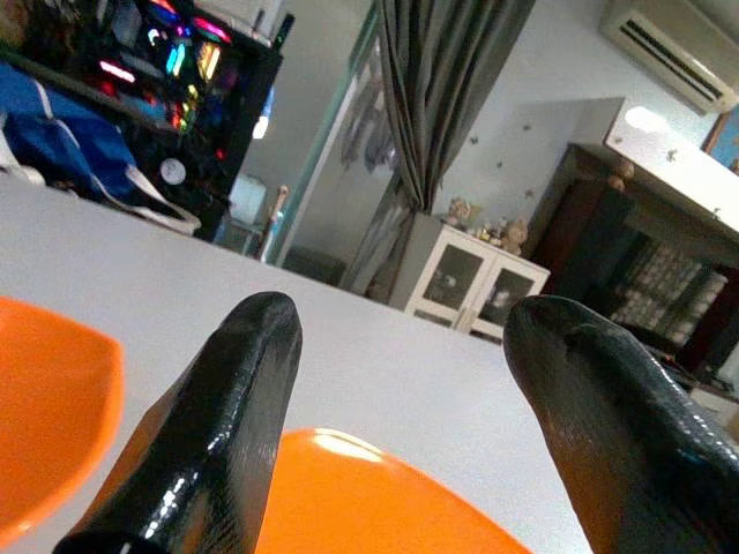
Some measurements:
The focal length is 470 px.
1. Give the depth of the spot at (x=65, y=30) relative to the camera. (in mm) Digits only.
1020
2. Depth to the spot at (x=669, y=389), please. (in mm) Digits only.
64
3. From the camera's viewpoint, is the spot at (x=147, y=170) closer in than the spot at (x=21, y=135)? Reply YES or NO.
NO
4. Tell me if the spot at (x=19, y=107) is farther away than the spot at (x=102, y=179). Reply YES or NO.
NO
5. From the viewpoint of this shot, is the spot at (x=209, y=20) under 500 mm away? Reply YES or NO.
NO
6. How far off is the spot at (x=209, y=20) from the spot at (x=21, y=135)? (in mm) Digits only.
512
